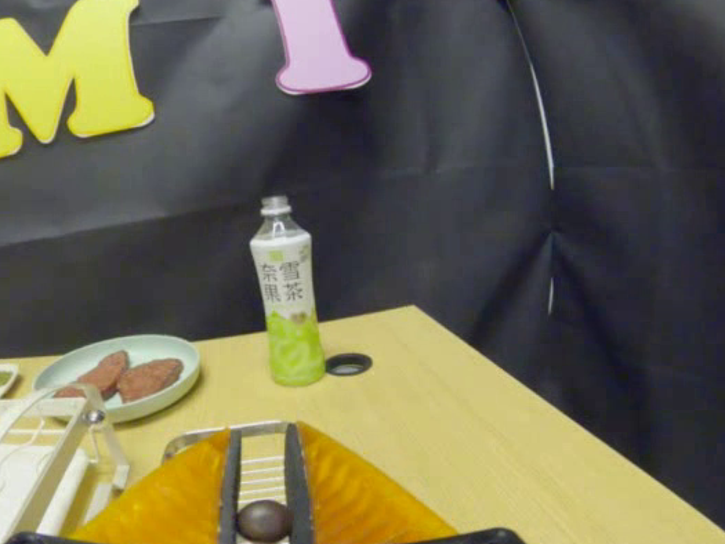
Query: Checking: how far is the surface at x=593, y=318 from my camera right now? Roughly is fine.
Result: about 77cm
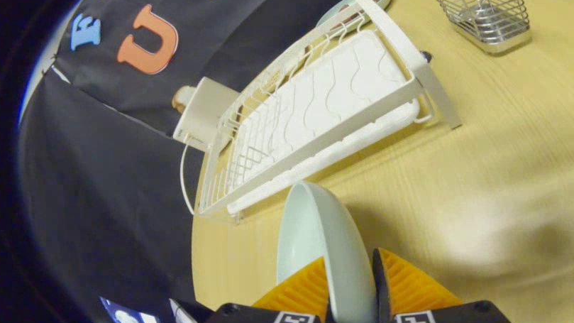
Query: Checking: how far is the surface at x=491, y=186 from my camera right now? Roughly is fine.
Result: about 12cm
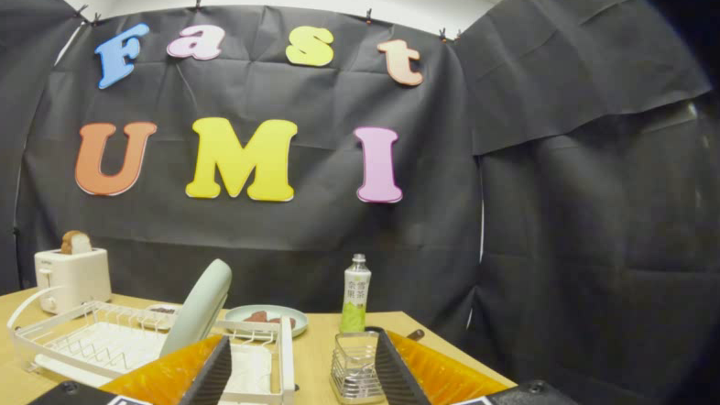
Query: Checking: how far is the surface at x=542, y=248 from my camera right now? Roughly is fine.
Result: about 78cm
